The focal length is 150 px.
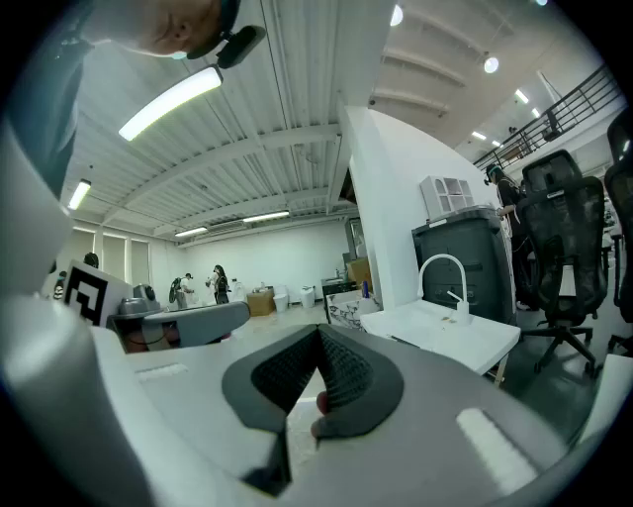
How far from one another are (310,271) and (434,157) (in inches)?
156.83

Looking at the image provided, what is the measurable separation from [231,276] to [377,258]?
14.808 ft

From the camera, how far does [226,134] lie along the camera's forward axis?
1.362 m

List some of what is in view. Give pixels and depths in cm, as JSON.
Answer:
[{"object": "faucet sink", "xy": [445, 328], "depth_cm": 52.4}]

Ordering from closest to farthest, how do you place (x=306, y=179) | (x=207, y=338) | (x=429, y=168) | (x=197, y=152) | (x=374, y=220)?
(x=207, y=338) < (x=374, y=220) < (x=197, y=152) < (x=429, y=168) < (x=306, y=179)

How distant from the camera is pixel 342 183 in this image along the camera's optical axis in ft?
8.810

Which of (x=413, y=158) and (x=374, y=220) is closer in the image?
(x=374, y=220)

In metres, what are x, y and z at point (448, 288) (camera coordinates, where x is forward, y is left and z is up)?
(0.771, -0.829, -0.245)

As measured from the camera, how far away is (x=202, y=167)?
1550 millimetres

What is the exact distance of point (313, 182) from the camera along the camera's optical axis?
9.692 ft

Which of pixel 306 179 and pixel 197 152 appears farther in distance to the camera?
pixel 306 179

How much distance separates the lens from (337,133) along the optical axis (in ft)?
4.999

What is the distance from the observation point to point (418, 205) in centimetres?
192.7

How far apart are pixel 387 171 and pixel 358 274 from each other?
4.599 feet

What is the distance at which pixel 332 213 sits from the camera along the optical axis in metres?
4.224

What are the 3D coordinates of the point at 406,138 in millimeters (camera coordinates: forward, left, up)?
(2034, -1533, 1975)

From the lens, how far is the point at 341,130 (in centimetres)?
151.1

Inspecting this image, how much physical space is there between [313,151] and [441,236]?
207.0 cm
